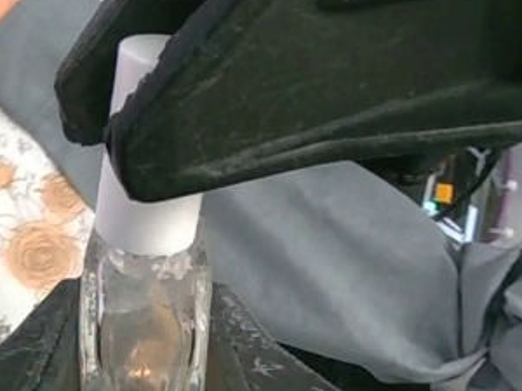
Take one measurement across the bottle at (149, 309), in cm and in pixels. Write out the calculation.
Real size ≈ 1.9 cm
Edge pixels: (81, 305), (208, 313)
Apparent size = √((208 − 81)² + (313 − 305)²) = 127 px
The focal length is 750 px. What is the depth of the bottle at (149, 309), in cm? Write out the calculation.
Depth = focal length × real size ÷ apparent size = 750 × 1.9 ÷ 127 = 11.2 cm
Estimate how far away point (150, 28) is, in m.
0.112
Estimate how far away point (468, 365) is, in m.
0.398
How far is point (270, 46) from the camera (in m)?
0.097
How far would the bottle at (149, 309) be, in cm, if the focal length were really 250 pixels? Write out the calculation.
Depth = focal length × real size ÷ apparent size = 250 × 1.9 ÷ 127 = 3.7 cm
